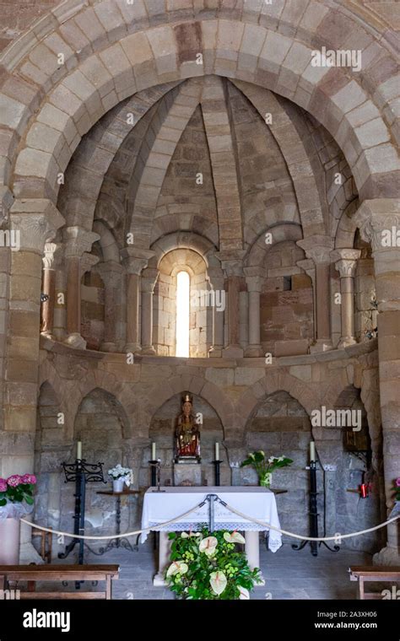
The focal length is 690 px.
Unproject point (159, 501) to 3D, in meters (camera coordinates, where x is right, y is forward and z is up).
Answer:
(-0.49, 8.14, -2.15)

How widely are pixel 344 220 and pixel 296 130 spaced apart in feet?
5.91

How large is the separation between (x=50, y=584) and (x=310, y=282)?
6772 millimetres

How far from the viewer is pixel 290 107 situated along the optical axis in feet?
38.6

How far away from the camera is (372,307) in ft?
37.4

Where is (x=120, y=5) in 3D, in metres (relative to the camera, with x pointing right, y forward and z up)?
(-0.99, 8.51, 3.91)

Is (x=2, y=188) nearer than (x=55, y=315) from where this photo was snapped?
Yes

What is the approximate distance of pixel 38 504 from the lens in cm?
1032

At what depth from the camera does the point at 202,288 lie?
43.3 ft

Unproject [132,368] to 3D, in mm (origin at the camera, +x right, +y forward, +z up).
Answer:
(-1161, 11734, -829)

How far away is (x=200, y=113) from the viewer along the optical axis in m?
12.4

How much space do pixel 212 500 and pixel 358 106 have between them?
510 centimetres

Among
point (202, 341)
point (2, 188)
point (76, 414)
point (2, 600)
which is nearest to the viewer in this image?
point (2, 600)

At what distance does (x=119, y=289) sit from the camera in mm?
12242

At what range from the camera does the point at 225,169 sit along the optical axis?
41.2ft

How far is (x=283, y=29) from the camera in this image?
346 inches

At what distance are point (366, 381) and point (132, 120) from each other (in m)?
5.72

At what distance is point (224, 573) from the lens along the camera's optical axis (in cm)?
594

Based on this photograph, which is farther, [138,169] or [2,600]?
[138,169]

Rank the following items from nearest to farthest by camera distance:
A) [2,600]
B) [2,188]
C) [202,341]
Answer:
[2,600]
[2,188]
[202,341]

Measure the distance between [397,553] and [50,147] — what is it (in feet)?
20.5

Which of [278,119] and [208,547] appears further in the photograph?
[278,119]

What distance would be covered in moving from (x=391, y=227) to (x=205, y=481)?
226 inches
